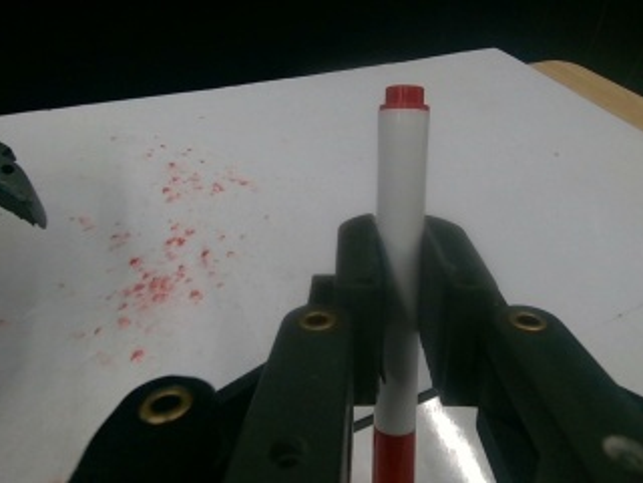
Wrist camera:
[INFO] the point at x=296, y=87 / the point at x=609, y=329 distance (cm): 26
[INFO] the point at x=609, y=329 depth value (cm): 17
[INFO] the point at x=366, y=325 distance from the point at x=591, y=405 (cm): 4
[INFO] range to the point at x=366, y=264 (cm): 8
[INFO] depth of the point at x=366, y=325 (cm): 8
